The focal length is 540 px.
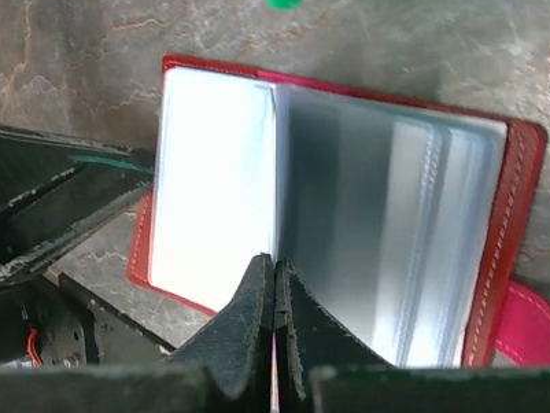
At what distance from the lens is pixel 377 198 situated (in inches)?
6.46

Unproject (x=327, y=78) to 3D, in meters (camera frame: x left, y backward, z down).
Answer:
(-0.017, -0.176, -0.042)

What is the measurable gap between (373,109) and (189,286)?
0.11m

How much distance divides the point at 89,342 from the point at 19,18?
0.21 m

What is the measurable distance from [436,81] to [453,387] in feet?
0.42

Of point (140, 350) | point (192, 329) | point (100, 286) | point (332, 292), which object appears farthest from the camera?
point (100, 286)

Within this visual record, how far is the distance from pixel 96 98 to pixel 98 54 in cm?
2.3

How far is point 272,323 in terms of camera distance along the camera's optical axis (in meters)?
0.10

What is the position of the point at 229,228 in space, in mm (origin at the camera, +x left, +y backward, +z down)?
(17, -207, 8)

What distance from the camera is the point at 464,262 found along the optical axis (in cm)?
14.9

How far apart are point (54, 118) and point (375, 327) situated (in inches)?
9.66

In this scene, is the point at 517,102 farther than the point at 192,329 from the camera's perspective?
No

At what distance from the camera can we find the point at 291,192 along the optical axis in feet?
0.60

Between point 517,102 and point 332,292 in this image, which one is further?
point 332,292

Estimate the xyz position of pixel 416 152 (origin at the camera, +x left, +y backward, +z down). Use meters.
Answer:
(-0.040, -0.153, -0.015)

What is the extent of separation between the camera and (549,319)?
0.454ft

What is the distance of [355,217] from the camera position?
0.17 metres

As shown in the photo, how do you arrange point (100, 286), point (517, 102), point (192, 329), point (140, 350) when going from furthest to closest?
point (100, 286)
point (140, 350)
point (192, 329)
point (517, 102)

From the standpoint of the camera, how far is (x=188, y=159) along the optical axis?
0.22 m

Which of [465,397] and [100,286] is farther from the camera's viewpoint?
[100,286]

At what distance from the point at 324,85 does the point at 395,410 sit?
6.06 inches

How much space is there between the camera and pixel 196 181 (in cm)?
21.6

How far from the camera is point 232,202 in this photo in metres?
0.20
